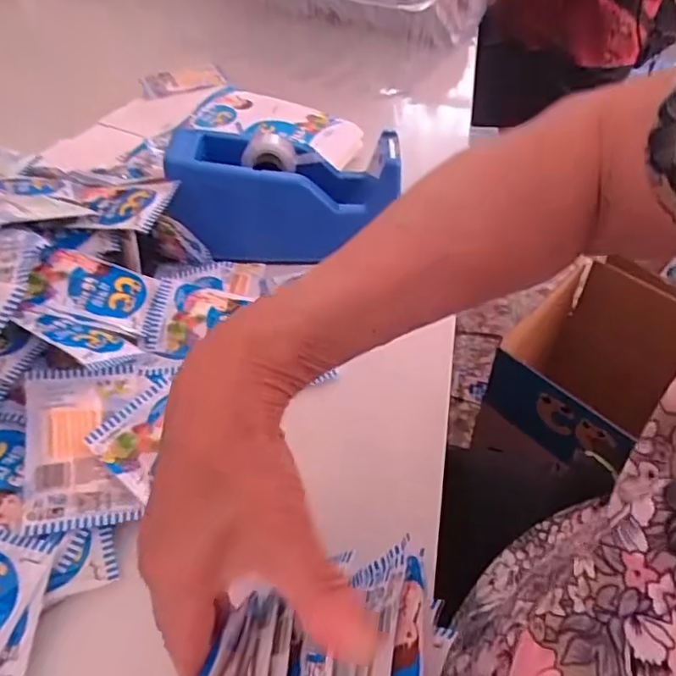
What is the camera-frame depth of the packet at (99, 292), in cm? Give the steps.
Opposite edges: (31, 272), (148, 308)
True span across the view ≈ 9.1 cm
Apparent span = √((148 - 31)² + (308 - 272)²) = 122 px
Focal length ≈ 570 px
Distance from the camera = focal length × true span / apparent span = 570 × 9.1 / 122 = 42.5 cm
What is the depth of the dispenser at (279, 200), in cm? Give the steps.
Opposite edges: (163, 161), (399, 194)
True span across the view ≈ 21.0 cm
Apparent span = √((399 - 163)² + (194 - 161)²) = 238 px
Distance from the camera = focal length × true span / apparent span = 570 × 21.0 / 238 = 50.3 cm
